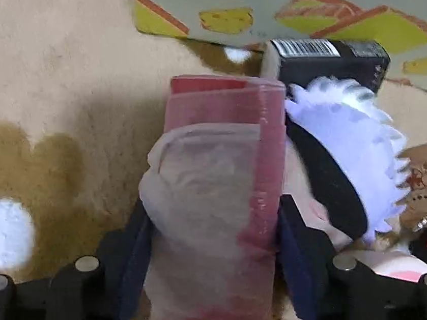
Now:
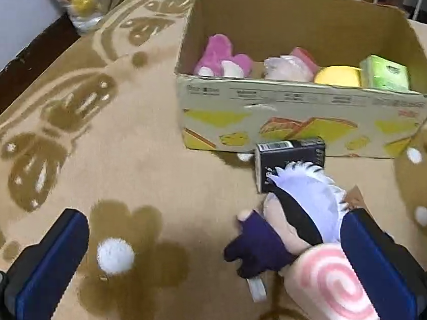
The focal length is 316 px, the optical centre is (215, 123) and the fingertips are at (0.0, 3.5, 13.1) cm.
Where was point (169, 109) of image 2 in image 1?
out of view
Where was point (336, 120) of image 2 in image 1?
[417, 21]
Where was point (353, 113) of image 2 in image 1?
out of view
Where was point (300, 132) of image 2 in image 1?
[347, 27]
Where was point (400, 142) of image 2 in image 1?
out of view
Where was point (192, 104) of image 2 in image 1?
out of view
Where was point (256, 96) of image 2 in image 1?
out of view
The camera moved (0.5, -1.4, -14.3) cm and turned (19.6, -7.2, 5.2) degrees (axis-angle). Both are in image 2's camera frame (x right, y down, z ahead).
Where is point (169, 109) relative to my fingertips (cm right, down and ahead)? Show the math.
Match in image 1: out of view, so can't triangulate
Depth by eye ~ 36.6 cm
Right of the camera = (x - centre x) * depth / focal length = (169 - 215) * 36.6 / 316 = -5.3 cm
Down from the camera = (y - centre y) * depth / focal length = (109 - 123) * 36.6 / 316 = -1.6 cm
Offset = (right, down, depth) - fingertips = (-5.3, -1.6, 36.6) - (0.0, 3.5, 13.1) = (-5.3, -5.1, 23.5) cm
Between the fingers? no
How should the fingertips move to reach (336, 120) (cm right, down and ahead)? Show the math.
Match in image 1: (417, 21)
Lens distortion: too large to triangulate
Depth by eye ~ 27.0 cm
Right of the camera ~ 10.9 cm
Down from the camera ~ -0.3 cm
Offset = (right, down, depth) - fingertips = (10.9, -0.3, 27.0) - (0.0, 3.5, 13.1) = (10.9, -3.8, 13.9) cm
Between the fingers? no
